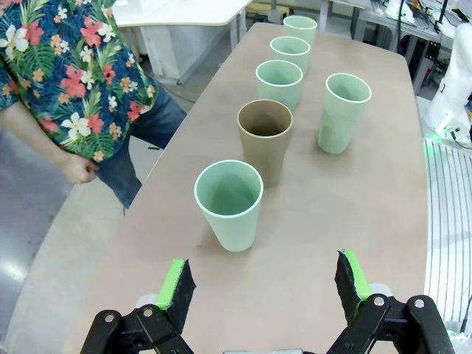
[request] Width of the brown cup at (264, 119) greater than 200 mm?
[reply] nope
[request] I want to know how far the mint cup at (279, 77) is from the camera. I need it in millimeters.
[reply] approx. 525 mm
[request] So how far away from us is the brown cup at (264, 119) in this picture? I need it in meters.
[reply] approx. 0.463 m
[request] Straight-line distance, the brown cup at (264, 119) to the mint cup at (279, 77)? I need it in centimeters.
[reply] approx. 13.1 cm
